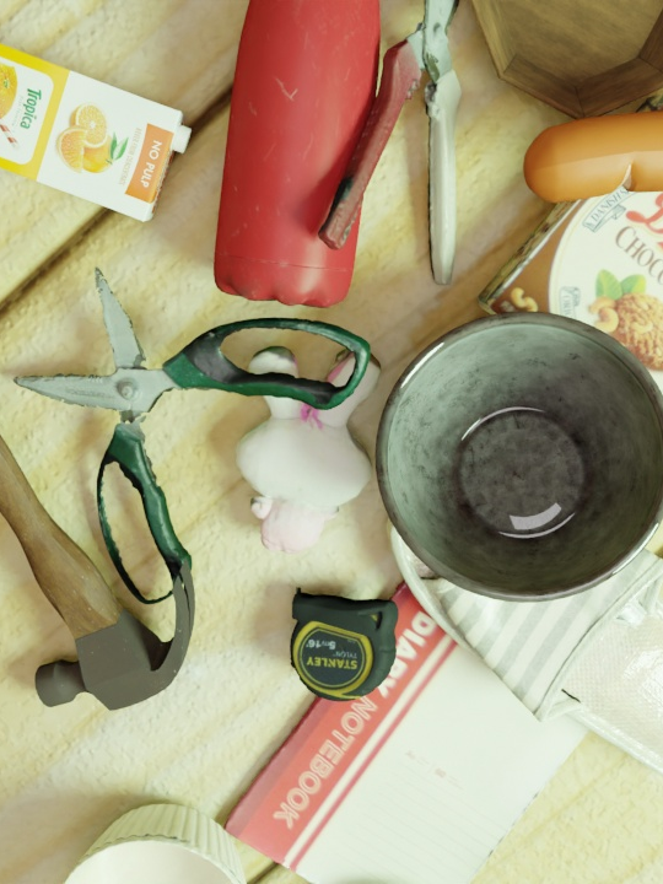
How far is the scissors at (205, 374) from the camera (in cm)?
61.5
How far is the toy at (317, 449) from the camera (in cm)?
63.0
